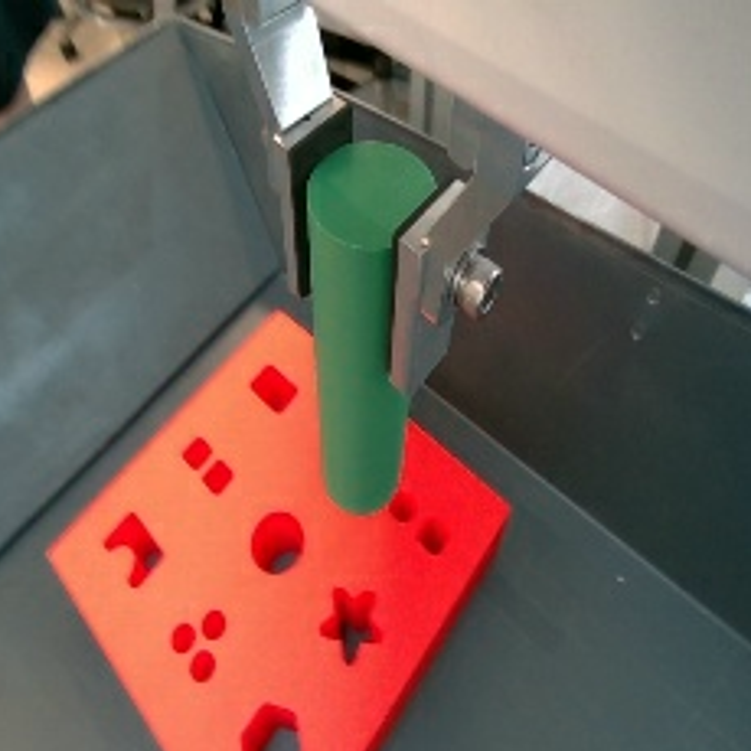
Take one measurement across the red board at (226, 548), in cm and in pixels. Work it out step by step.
Physical size ≈ 23.2 cm
Edges: (131, 464), (402, 704)
Apparent size = √((402 - 131)² + (704 - 464)²) = 362 px
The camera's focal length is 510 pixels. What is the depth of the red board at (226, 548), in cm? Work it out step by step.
Distance from the camera = focal length · physical size / apparent size = 510 · 23.2 / 362 = 32.7 cm
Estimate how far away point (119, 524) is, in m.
0.361
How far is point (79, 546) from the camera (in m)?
0.354
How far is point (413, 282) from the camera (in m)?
0.113
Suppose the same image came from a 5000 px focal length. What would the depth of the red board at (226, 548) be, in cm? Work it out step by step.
Distance from the camera = focal length · physical size / apparent size = 5000 · 23.2 / 362 = 320.4 cm
